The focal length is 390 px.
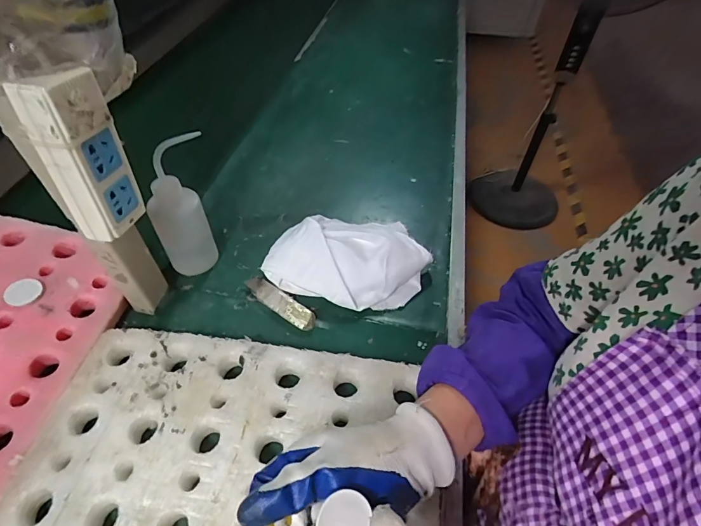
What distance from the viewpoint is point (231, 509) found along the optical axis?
322 millimetres

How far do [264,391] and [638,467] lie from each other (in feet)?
0.985

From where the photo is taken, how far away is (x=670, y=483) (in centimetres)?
20.9

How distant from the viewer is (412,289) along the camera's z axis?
1.694 ft

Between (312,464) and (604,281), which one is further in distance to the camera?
(604,281)

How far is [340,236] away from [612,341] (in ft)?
1.072

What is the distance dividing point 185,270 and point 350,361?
0.851ft

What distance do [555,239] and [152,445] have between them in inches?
70.75

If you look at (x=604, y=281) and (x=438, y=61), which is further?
(x=438, y=61)

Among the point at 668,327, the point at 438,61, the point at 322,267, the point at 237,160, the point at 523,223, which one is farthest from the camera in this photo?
the point at 523,223

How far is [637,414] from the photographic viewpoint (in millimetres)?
229

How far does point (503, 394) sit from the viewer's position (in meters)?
0.316

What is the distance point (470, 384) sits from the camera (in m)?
0.303

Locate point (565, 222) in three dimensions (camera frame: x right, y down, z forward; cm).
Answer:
(100.8, -19.2, 181.4)

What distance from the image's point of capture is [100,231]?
0.338 meters

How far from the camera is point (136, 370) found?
15.66 inches

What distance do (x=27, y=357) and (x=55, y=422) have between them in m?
0.082

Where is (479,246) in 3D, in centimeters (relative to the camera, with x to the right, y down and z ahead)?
(55.9, -7.0, 168.1)

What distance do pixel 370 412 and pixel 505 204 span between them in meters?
1.611

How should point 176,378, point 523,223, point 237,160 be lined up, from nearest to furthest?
1. point 176,378
2. point 237,160
3. point 523,223

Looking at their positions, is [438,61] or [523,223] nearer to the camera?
[438,61]

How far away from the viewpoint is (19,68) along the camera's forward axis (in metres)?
0.266

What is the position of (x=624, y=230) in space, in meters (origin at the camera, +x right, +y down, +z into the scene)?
(0.209, -0.025, 0.295)
